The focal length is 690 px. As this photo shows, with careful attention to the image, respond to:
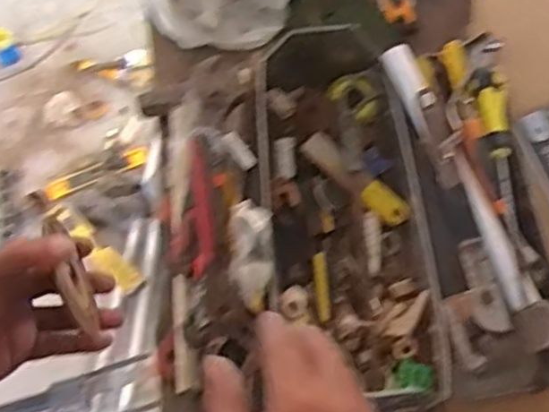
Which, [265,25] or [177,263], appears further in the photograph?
[265,25]

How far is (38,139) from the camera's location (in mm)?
1899

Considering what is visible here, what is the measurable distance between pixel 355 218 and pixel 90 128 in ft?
4.503

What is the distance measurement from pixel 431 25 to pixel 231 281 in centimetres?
45.8

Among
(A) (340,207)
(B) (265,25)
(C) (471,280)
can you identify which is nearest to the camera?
(C) (471,280)

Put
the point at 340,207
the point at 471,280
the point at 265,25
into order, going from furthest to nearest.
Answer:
the point at 265,25 > the point at 340,207 > the point at 471,280

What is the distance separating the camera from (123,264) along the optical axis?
1.598 meters

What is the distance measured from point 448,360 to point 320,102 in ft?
1.029

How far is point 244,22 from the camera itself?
0.859 metres

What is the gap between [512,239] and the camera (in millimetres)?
627

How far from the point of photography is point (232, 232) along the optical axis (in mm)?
646

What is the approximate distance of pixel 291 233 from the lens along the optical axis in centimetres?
70.9

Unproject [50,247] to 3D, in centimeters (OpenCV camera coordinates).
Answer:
(-14.4, 2.6, 47.5)

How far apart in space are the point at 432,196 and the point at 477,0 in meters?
0.288

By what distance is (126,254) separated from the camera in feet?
5.625

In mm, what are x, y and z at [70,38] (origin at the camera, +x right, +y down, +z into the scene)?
(-578, -486, 2028)

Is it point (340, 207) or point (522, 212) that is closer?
point (522, 212)

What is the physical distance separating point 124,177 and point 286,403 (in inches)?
57.02

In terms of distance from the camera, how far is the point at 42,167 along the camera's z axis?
186.4 centimetres

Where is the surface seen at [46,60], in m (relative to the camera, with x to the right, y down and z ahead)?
(-0.650, -0.425, 2.053)

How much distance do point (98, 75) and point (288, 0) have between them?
1.195 meters

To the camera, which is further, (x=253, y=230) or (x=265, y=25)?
(x=265, y=25)

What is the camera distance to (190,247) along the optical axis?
67.2 cm
